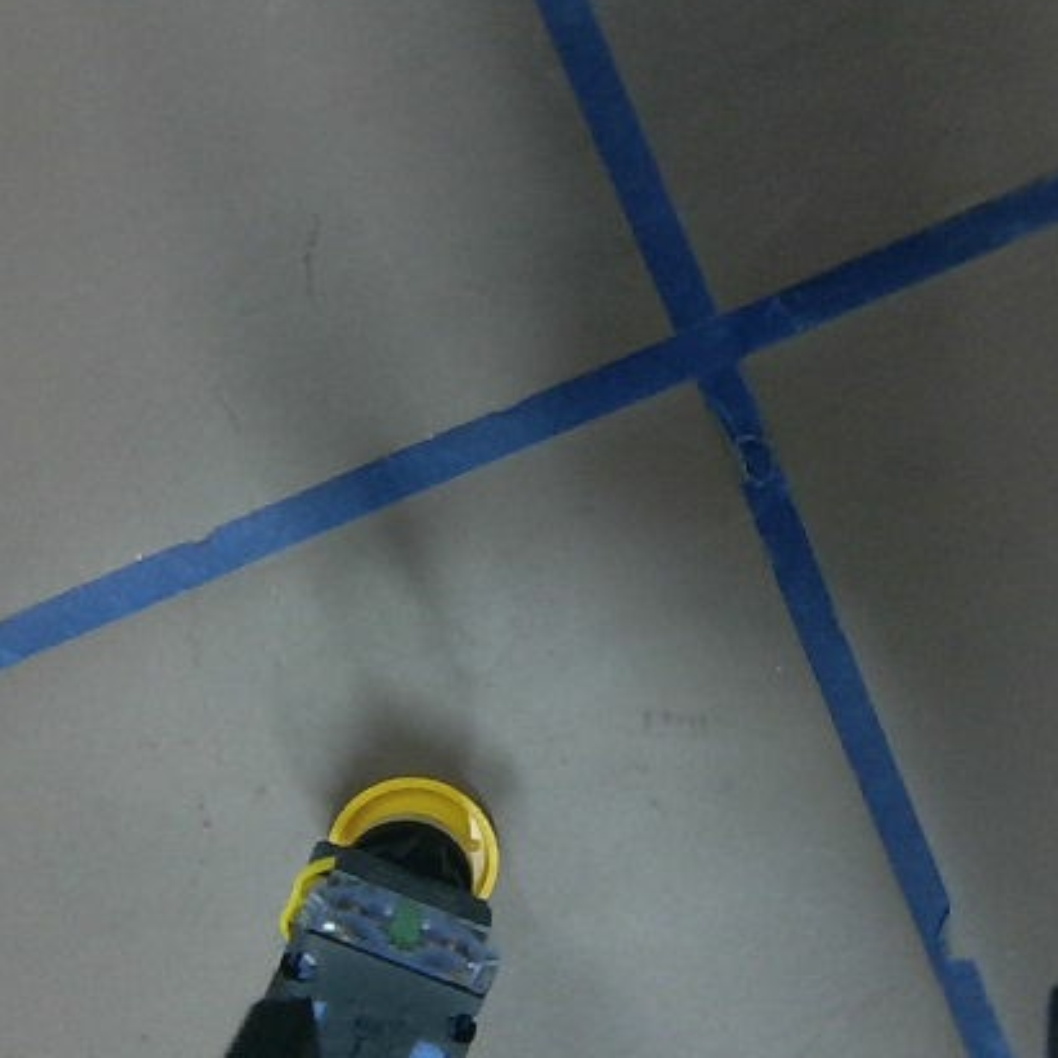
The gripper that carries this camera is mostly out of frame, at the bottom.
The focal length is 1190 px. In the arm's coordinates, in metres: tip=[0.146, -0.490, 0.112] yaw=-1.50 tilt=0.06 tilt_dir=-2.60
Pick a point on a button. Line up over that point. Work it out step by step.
Button: pixel (395, 899)
Spot straight below the gripper: (625, 756)
Error right in the image ≈ -0.046 m
Error up in the image ≈ -0.008 m
Image right, in the arm's axes = (cos(yaw), sin(yaw)) = (cos(-1.50), sin(-1.50)) = (0.071, -0.997)
Image up, in the arm's axes = (-sin(yaw), cos(yaw)) = (0.997, 0.071)
Move = error right × image right + error up × image up = -0.046 × (0.071, -0.997) + (-0.008) × (0.997, 0.071) = (-0.011, 0.045) m
Target = tip + move = (0.146, -0.490) + (-0.011, 0.045) = (0.135, -0.445) m
Distance to move = √((-0.011)² + 0.045²) = 0.046 m
Lined up to begin with (within 0.02 m)? 0.046 ≥ 0.02, so no
